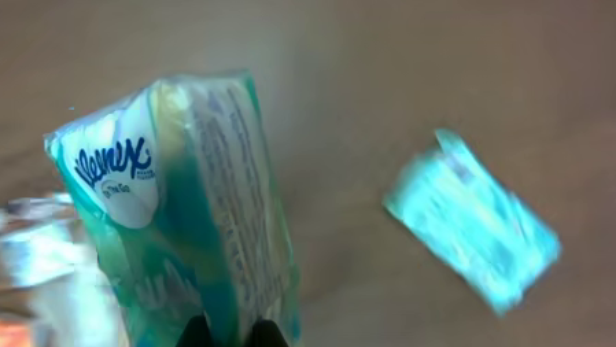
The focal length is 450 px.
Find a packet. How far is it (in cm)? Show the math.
Location: (479, 229)
Edges: (411, 163), (536, 279)
Size in pixels = sqrt((536 - 411)**2 + (279 - 163)**2) = 171 px
Real size ~ 12.0 cm
Depth = focal length * real size / size in pixels = 450 * 12.0 / 171 = 31.6 cm
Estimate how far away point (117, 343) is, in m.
0.328
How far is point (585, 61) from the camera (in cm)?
35.3
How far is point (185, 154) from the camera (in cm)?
7.3
